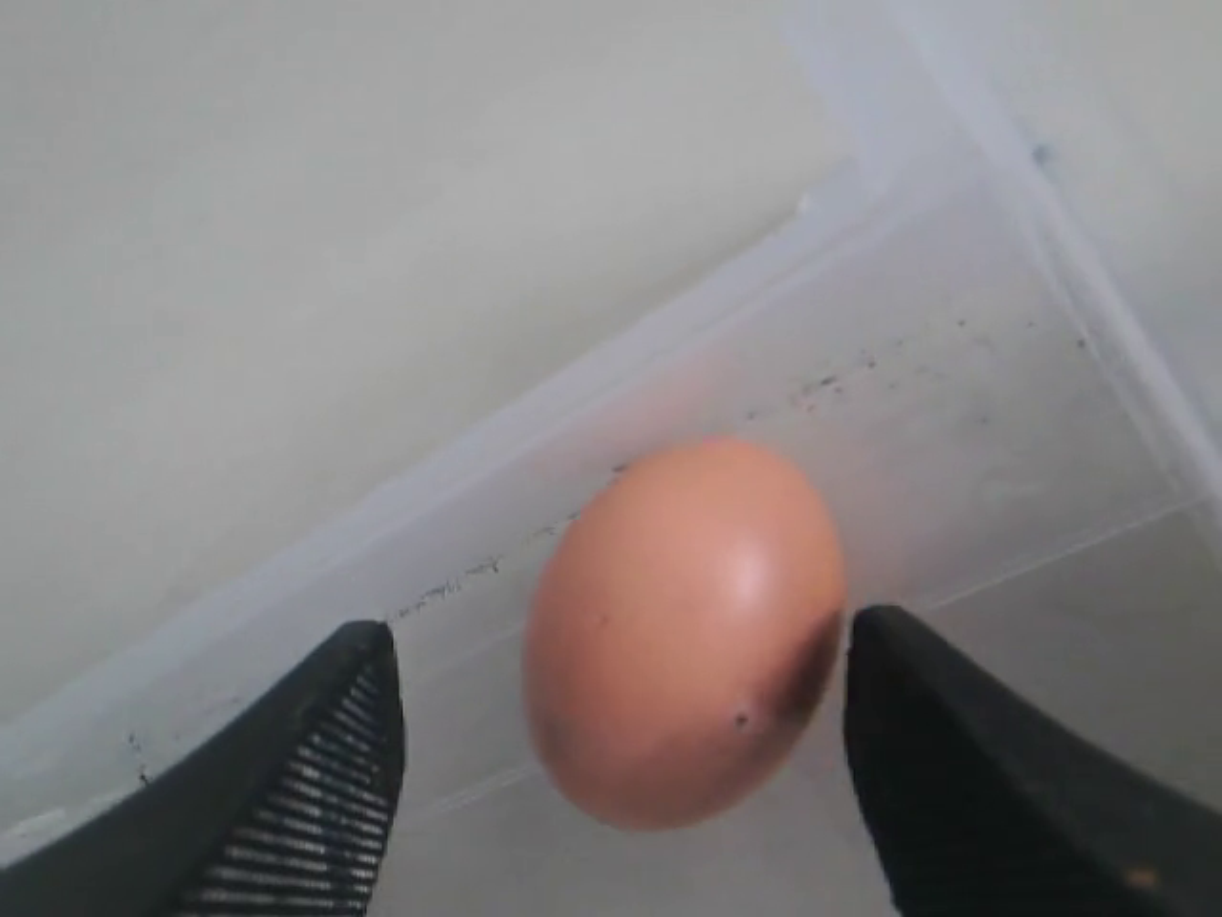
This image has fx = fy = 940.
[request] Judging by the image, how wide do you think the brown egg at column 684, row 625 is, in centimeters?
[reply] Roughly 3.8 cm.
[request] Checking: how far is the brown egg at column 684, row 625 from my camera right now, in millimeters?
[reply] The brown egg at column 684, row 625 sits about 111 mm away.
